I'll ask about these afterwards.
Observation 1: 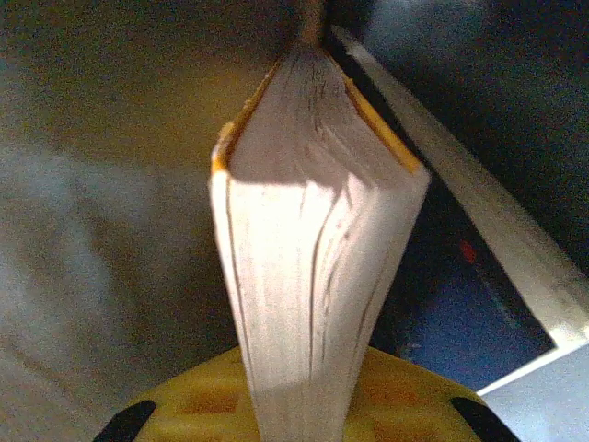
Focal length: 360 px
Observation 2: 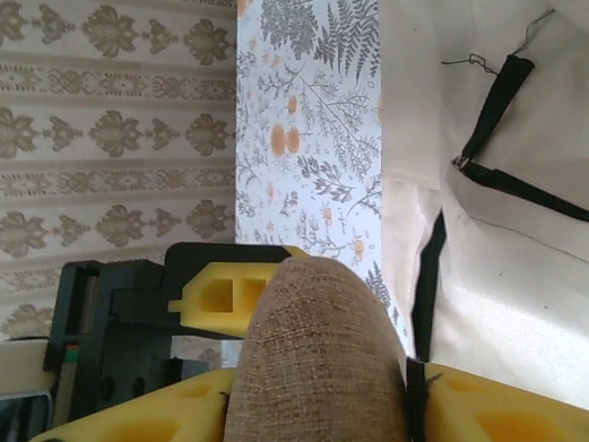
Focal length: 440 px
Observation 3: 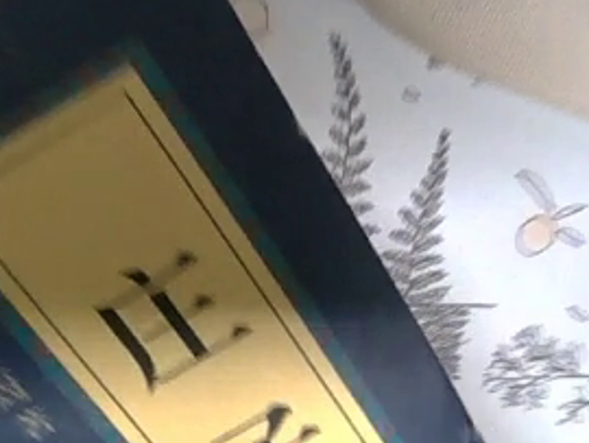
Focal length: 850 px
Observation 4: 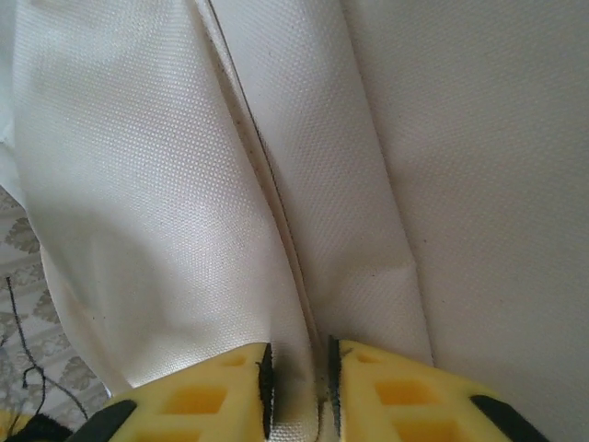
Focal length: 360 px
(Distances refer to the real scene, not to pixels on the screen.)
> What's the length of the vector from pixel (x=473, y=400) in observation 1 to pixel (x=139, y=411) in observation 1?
About 5.6 cm.
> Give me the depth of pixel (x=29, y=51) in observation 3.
About 9.5 cm.
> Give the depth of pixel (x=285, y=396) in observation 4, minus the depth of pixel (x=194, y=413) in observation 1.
3.0 cm.
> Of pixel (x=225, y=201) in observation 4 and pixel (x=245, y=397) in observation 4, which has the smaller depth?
Pixel (x=245, y=397) in observation 4.
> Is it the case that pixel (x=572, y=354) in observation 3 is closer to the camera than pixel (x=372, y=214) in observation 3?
Nope.
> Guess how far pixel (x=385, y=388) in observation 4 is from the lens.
About 7.0 cm.
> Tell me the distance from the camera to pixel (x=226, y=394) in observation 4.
About 6.7 cm.
